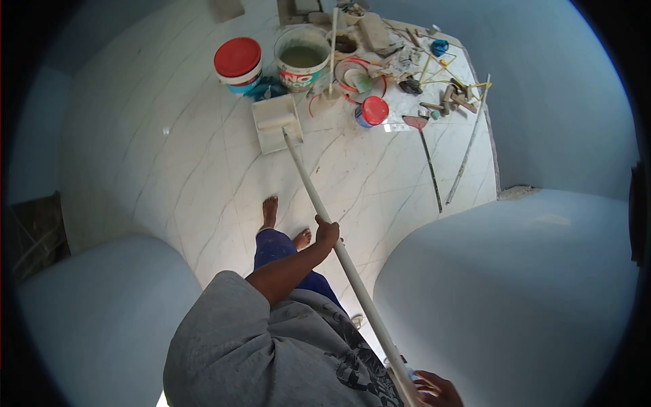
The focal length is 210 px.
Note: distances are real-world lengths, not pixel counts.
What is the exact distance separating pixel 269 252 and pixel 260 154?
78.3 centimetres

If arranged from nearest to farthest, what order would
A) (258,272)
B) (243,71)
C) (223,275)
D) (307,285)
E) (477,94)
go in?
1. (223,275)
2. (258,272)
3. (307,285)
4. (243,71)
5. (477,94)

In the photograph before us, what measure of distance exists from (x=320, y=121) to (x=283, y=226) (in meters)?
0.745

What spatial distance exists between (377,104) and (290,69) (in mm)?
570

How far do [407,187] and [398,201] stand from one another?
136 mm

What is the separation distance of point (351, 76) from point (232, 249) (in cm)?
147.2

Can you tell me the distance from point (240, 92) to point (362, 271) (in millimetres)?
1533

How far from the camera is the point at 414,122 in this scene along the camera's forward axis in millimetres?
1410

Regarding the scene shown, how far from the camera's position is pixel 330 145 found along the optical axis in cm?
134.1

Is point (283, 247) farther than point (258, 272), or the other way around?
point (283, 247)

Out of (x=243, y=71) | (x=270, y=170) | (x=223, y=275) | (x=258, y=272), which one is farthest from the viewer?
(x=270, y=170)

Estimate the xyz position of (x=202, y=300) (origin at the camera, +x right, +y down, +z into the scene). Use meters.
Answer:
(-0.163, 0.116, 0.223)

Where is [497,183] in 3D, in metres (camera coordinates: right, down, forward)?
(1.893, -0.311, 1.715)

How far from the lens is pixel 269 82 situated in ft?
3.919

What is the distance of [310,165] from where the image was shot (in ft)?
4.452

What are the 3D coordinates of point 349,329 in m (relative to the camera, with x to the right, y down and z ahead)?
(0.048, 0.243, 0.382)

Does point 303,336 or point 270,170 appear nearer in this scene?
point 303,336

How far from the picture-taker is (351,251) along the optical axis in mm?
1467

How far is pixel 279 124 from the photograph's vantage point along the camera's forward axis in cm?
119.5

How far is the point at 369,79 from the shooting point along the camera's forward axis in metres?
1.290

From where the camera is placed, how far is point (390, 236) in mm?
1506

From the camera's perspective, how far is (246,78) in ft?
3.181
